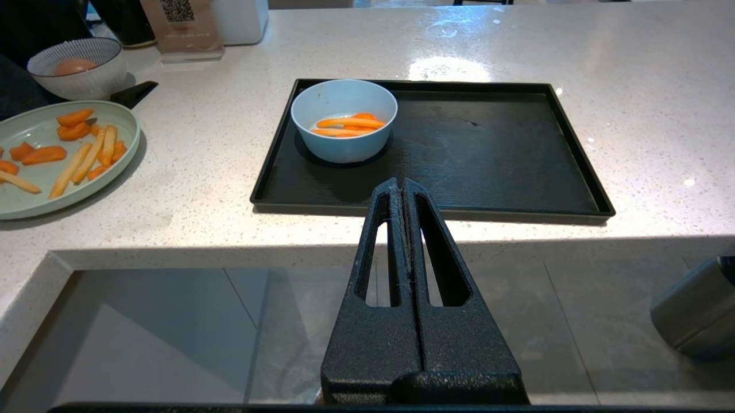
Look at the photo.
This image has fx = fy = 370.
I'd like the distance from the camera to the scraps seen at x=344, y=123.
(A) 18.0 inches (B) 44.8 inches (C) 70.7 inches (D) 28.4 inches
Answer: A
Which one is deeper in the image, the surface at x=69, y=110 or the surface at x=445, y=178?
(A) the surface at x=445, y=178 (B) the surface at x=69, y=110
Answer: B
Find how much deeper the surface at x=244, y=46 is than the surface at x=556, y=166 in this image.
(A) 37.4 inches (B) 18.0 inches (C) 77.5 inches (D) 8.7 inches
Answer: D
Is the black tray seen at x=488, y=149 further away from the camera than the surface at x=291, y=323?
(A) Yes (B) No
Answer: B
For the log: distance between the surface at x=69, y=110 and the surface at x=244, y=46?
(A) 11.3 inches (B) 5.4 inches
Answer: A
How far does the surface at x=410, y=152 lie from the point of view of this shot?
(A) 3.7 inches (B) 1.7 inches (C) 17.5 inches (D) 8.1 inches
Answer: C
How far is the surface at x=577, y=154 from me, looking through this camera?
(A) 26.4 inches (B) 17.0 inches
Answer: B
